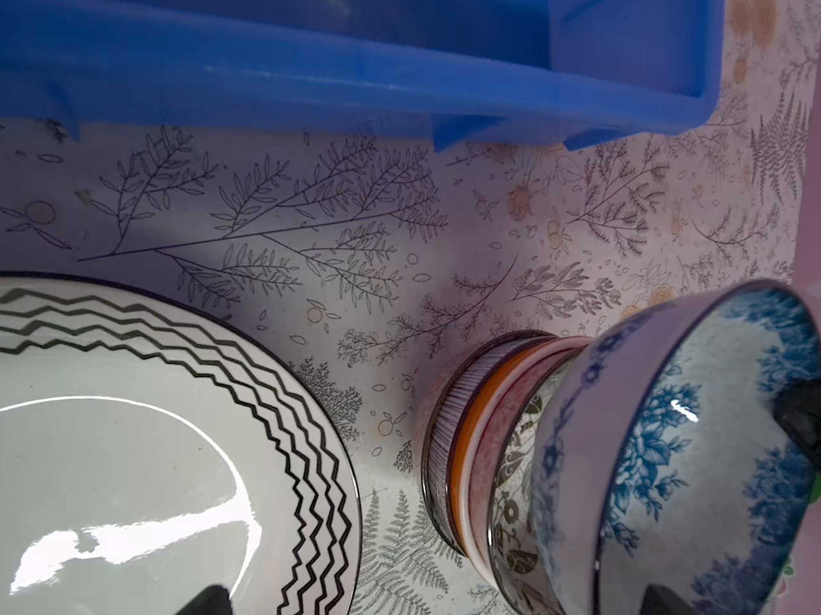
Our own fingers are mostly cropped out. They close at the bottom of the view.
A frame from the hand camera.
how much to nudge the hand left or right for the blue-flowered bowl located at 672,476
(Unit: inches)
3.8 inches to the right
Needed: the hand-frame displacement taking the fingertips to the blue bin located at 433,70. (Unit: inches)
0.0 inches to the left / 4.1 inches up / 3.5 inches forward
Should the end effector go left or right so it's aligned with the zigzag-rimmed plate located at 91,460?
Left
How far forward must the end effector still travel before its fingertips draw level with the zigzag-rimmed plate located at 91,460 in inches?
2.9 inches
What depth does the camera see the blue-flowered bowl located at 672,476 at in inches?
6.8 inches
